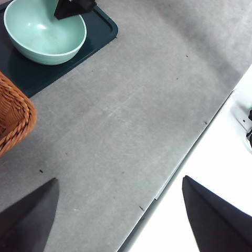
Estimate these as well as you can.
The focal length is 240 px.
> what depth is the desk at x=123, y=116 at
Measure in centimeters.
41.8 centimeters
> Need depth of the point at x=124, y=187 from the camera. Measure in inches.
14.5 inches
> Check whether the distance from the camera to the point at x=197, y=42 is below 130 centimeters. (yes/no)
yes
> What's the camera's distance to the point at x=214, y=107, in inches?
19.8 inches
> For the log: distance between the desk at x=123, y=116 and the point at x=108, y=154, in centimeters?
7.7 centimeters
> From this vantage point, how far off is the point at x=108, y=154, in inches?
15.0 inches
